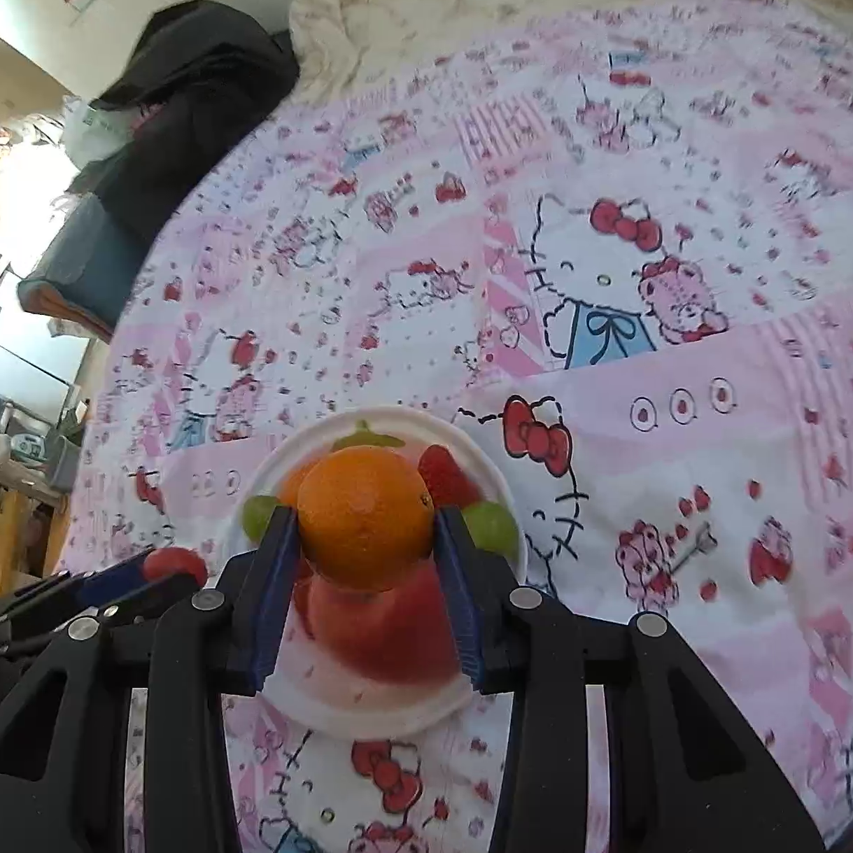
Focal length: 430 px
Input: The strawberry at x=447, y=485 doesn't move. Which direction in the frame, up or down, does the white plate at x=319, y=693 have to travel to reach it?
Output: up
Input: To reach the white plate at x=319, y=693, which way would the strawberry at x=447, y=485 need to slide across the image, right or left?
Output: left
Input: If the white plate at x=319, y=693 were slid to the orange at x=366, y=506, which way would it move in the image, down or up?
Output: up
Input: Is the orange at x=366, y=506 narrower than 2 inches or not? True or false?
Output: true
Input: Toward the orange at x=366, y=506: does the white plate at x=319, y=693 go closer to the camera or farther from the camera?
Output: closer
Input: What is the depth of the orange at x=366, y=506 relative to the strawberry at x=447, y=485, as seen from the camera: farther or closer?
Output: closer
